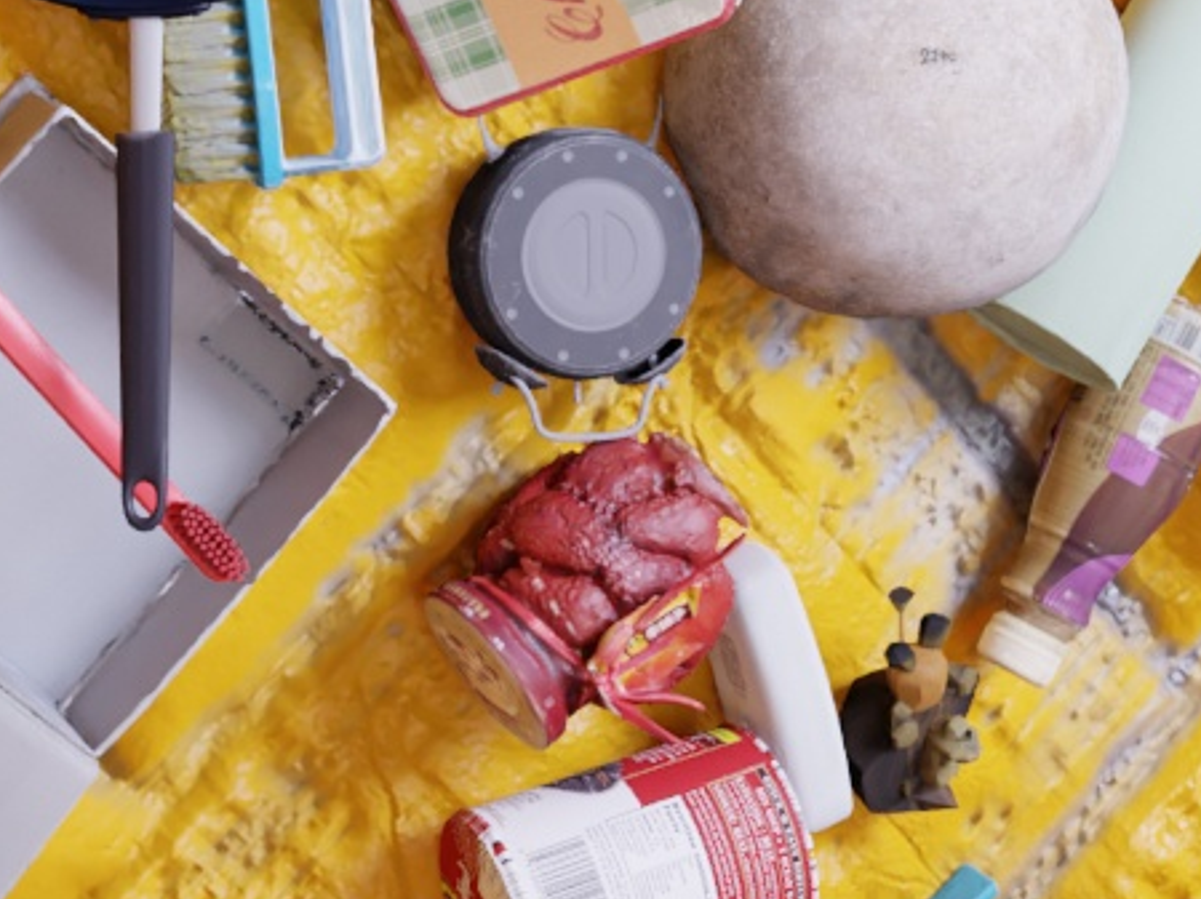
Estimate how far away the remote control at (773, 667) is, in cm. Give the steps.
Edges: (738, 543), (818, 833)
Real span parallel to the image plane ≈ 11.6 cm
Span in pixels = sqrt((818 - 738)^2 + (833 - 543)^2) = 301 px
Focal length ≈ 2450 px
Distance = focal length * real span / span in pixels = 2450 * 11.6 / 301 = 94.4 cm
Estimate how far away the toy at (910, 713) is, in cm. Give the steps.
Edges: (907, 588), (907, 812)
Real span parallel to the image plane ≈ 8.9 cm
Span in pixels = 812 - 588 = 224 px
Distance = focal length * real span / span in pixels = 2450 * 8.9 / 224 = 97.3 cm
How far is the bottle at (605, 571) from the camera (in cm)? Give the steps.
Edges: (427, 599), (734, 597)
Real span parallel to the image plane ≈ 11.1 cm
Span in pixels = sqrt((734 - 427)^2 + (599 - 597)^2) = 307 px
Distance = focal length * real span / span in pixels = 2450 * 11.1 / 307 = 88.6 cm
